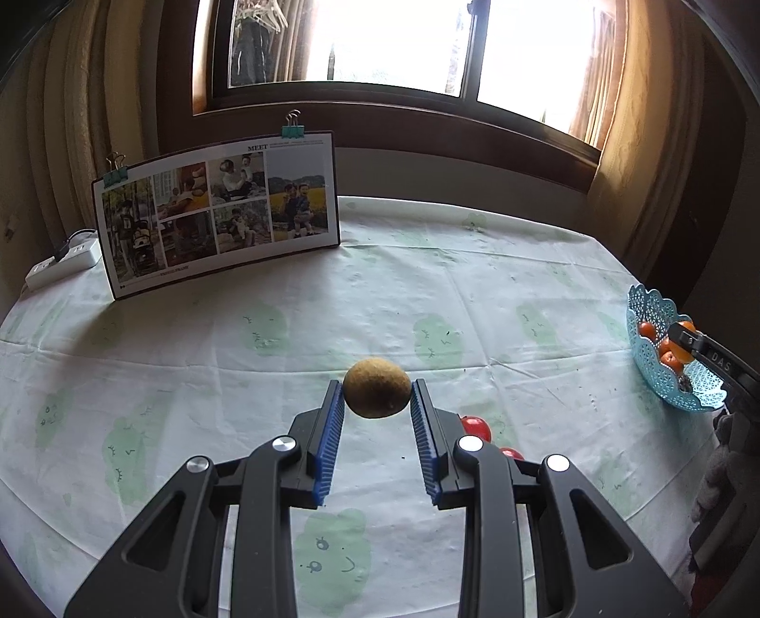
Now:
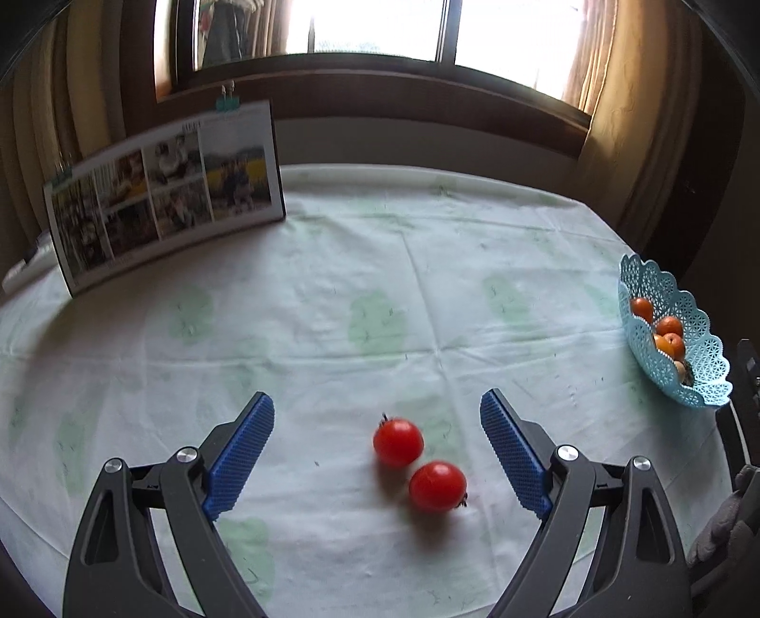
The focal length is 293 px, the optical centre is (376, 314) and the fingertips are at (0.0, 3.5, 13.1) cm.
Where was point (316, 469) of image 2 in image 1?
[403, 462]
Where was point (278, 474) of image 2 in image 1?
[370, 468]
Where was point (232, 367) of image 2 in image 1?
[315, 377]
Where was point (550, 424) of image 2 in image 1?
[577, 423]
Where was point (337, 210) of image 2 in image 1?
[385, 240]
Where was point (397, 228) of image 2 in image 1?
[442, 261]
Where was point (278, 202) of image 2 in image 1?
[334, 229]
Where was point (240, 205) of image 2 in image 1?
[299, 229]
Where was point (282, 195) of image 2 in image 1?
[338, 223]
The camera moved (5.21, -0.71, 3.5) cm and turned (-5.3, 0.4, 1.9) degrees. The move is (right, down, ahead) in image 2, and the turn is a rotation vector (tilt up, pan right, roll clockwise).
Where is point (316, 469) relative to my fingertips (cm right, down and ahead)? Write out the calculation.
Match in image 1: (403, 462)
Lens distortion: too large to triangulate
Depth by eye ≈ 14.2 cm
Right of the camera ≈ -3.3 cm
Down from the camera ≈ 8.5 cm
From the fingertips = (right, down, depth) - fingertips = (-3.3, 8.5, 14.2) - (0.0, 3.5, 13.1) = (-3.3, 5.0, 1.1) cm
Between the fingers? no
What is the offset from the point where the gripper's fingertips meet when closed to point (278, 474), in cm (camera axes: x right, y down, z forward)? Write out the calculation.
Match in image 1: (370, 468)
Lens distortion: too large to triangulate
Depth by eye ≈ 13.7 cm
Right of the camera ≈ -5.4 cm
Down from the camera ≈ 8.8 cm
From the fingertips = (right, down, depth) - fingertips = (-5.4, 8.8, 13.7) - (0.0, 3.5, 13.1) = (-5.4, 5.3, 0.6) cm
Between the fingers? no
